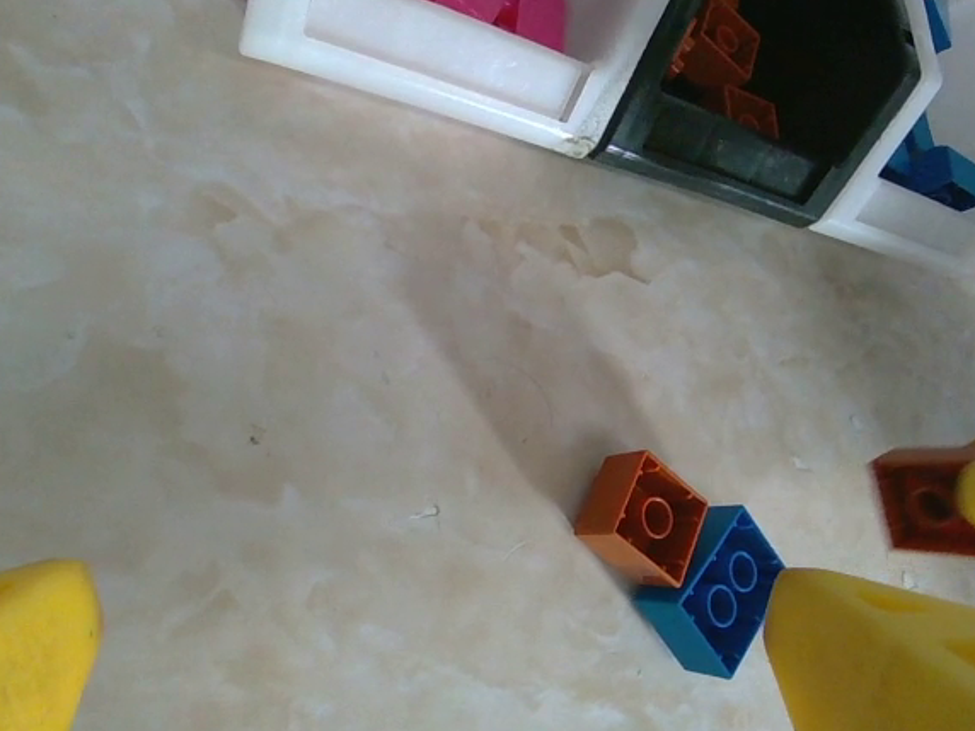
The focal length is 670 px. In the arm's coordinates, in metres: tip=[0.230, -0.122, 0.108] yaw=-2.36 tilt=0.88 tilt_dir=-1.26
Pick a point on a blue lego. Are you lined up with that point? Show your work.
Blue lego: pixel (708, 621)
Going straight down, the gripper lands at: (252, 582)
Gap right in the image ≈ 0.143 m
Gap up in the image ≈ -0.012 m
Image right, in the arm's axes = (cos(yaw), sin(yaw)) = (cos(-2.36), sin(-2.36)) = (-0.710, -0.704)
Image up, in the arm's axes = (-sin(yaw), cos(yaw)) = (0.704, -0.710)
Move = gap right · image right + gap up · image up = 0.143 · (-0.710, -0.704) + (-0.012) · (0.704, -0.710) = (-0.110, -0.092) m
New position = tip + move = (0.230, -0.122) + (-0.110, -0.092) = (0.120, -0.214) m
Length of the move = √((-0.110)² + (-0.092)²) = 0.143 m
Lined up (within 0.02 m)? 0.143 ≥ 0.02, so no
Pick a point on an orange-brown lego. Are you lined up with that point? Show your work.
Orange-brown lego: pixel (640, 518)
Going straight down, the gripper lands at: (252, 582)
Gap right in the image ≈ 0.115 m
Gap up in the image ≈ 0.020 m
Image right, in the arm's axes = (cos(yaw), sin(yaw)) = (cos(-2.36), sin(-2.36)) = (-0.710, -0.704)
Image up, in the arm's axes = (-sin(yaw), cos(yaw)) = (0.704, -0.710)
Move = gap right · image right + gap up · image up = 0.115 · (-0.710, -0.704) + 0.020 · (0.704, -0.710) = (-0.068, -0.095) m
New position = tip + move = (0.230, -0.122) + (-0.068, -0.095) = (0.162, -0.217) m
Length of the move = √((-0.068)² + (-0.095)²) = 0.117 m
Lined up (within 0.02 m)? 0.117 ≥ 0.02, so no
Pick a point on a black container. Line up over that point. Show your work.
Black container: pixel (837, 63)
Going straight down, the gripper lands at: (252, 582)
Gap right in the image ≈ 0.206 m
Gap up in the image ≈ 0.201 m
Image right, in the arm's axes = (cos(yaw), sin(yaw)) = (cos(-2.36), sin(-2.36)) = (-0.710, -0.704)
Image up, in the arm's axes = (-sin(yaw), cos(yaw)) = (0.704, -0.710)
Move = gap right · image right + gap up · image up = 0.206 · (-0.710, -0.704) + 0.201 · (0.704, -0.710) = (-0.005, -0.288) m
New position = tip + move = (0.230, -0.122) + (-0.005, -0.288) = (0.225, -0.410) m
Length of the move = √((-0.005)² + (-0.288)²) = 0.288 m
Lined up already (within 0.02 m)? 0.288 ≥ 0.02, so no
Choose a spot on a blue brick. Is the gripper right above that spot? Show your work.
Blue brick: pixel (946, 178)
Going straight down, the gripper lands at: (252, 582)
Gap right in the image ≈ 0.293 m
Gap up in the image ≈ 0.177 m
Image right, in the arm's axes = (cos(yaw), sin(yaw)) = (cos(-2.36), sin(-2.36)) = (-0.710, -0.704)
Image up, in the arm's axes = (-sin(yaw), cos(yaw)) = (0.704, -0.710)
Move = gap right · image right + gap up · image up = 0.293 · (-0.710, -0.704) + 0.177 · (0.704, -0.710) = (-0.083, -0.332) m
New position = tip + move = (0.230, -0.122) + (-0.083, -0.332) = (0.147, -0.454) m
Length of the move = √((-0.083)² + (-0.332)²) = 0.342 m
Lined up (within 0.02 m)? 0.342 ≥ 0.02, so no
